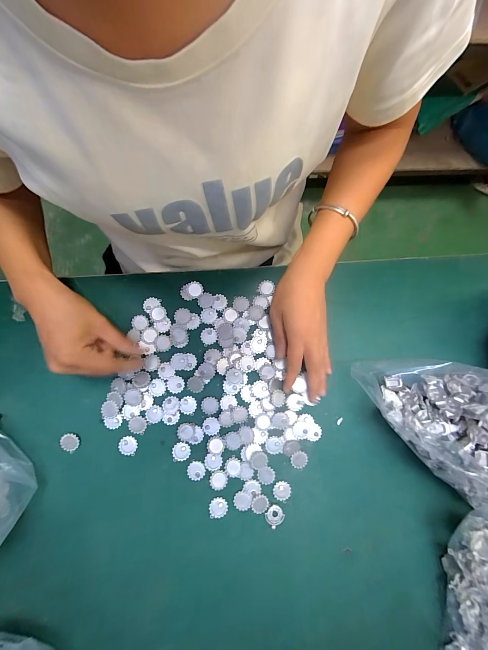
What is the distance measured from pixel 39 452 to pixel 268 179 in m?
0.372

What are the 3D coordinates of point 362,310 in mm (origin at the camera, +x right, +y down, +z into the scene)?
(159, -19, 359)

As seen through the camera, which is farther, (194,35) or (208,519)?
(208,519)

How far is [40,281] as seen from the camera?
258 mm

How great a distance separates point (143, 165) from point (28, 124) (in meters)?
0.066

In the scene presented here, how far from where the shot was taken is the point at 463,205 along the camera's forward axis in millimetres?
1185

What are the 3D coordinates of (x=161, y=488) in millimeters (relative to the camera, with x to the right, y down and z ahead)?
(-97, 191, 312)

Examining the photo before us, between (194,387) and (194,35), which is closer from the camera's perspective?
(194,35)

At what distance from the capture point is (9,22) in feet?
0.429

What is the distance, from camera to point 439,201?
118.7 cm

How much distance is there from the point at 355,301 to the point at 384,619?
36.1cm

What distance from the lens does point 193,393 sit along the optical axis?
32.6cm

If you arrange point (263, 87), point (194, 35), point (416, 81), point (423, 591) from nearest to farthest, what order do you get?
point (194, 35) < point (263, 87) < point (416, 81) < point (423, 591)

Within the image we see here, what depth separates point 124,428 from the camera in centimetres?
31.6

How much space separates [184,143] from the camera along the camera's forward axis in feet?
0.584

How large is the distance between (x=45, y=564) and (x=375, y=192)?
561 millimetres

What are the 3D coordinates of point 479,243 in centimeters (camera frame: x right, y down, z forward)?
(96.9, -33.4, 110.2)

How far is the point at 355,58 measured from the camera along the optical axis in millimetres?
175

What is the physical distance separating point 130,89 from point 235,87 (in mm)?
61

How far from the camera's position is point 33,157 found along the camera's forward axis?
178mm

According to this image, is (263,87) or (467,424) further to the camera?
(467,424)

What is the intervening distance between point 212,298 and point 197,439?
0.173 m

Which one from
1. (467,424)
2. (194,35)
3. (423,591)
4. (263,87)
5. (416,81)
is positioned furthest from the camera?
(423,591)
